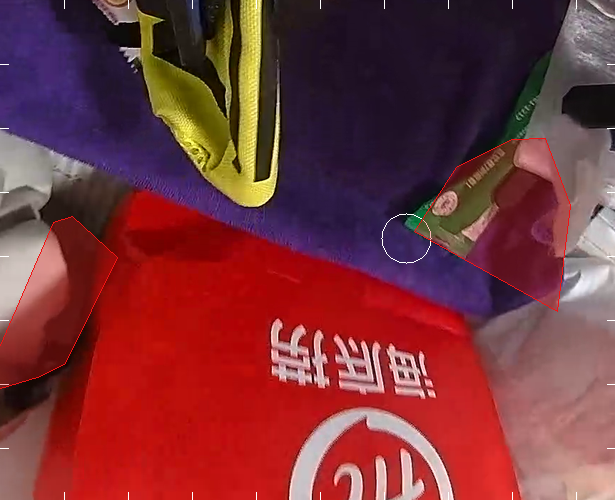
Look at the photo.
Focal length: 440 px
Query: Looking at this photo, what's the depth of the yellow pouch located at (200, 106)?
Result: 4.4in
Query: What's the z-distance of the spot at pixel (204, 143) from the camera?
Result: 4.4in
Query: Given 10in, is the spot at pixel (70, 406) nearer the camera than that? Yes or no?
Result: Yes
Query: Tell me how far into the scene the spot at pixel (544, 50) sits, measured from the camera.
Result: 7.0in
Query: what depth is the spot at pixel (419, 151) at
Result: 8.5in
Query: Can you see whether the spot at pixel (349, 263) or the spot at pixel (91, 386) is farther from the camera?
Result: The spot at pixel (349, 263)
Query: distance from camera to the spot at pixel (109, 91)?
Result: 6.4in
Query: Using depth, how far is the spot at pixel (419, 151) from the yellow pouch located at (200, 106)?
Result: 5.4in
